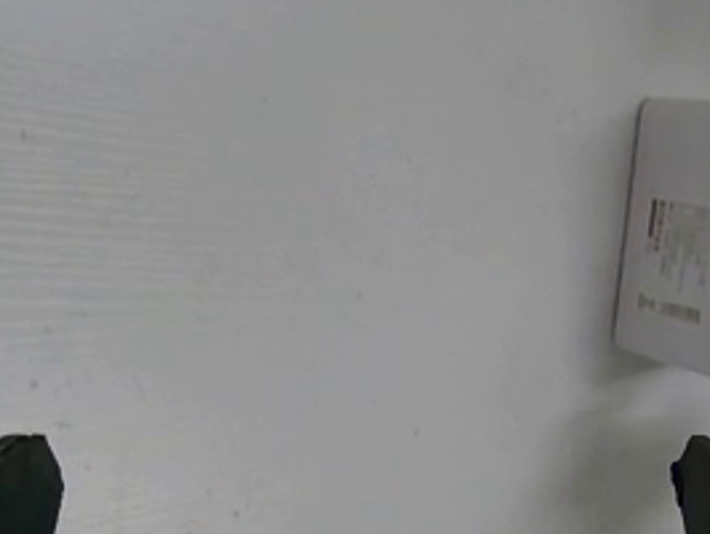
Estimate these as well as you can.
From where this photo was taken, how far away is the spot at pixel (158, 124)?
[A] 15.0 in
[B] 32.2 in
A
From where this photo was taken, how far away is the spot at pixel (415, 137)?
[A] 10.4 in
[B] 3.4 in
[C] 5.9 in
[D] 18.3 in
D
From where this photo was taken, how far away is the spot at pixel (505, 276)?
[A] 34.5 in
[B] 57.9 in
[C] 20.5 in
C
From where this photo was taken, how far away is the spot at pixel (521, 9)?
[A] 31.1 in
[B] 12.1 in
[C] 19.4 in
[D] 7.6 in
C
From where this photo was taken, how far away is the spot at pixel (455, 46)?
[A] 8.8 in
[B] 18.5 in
B
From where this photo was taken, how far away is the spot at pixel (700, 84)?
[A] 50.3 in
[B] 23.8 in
B
